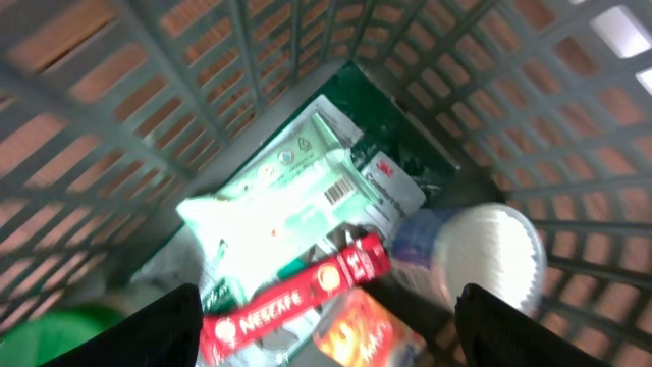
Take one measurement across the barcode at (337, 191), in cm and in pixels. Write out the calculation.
True size: about 2.3 cm
Edge pixels: (327, 198), (351, 182)
Size in the image = sqrt((351 - 327)^2 + (198 - 182)^2) = 29 px
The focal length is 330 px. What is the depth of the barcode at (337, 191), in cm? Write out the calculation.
Distance = focal length * true size / size in the image = 330 * 2.3 / 29 = 26.2 cm
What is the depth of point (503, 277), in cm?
20.9
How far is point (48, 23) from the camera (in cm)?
8.0
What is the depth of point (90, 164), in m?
0.139
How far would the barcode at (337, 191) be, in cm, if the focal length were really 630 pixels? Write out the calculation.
Distance = focal length * true size / size in the image = 630 * 2.3 / 29 = 50.0 cm
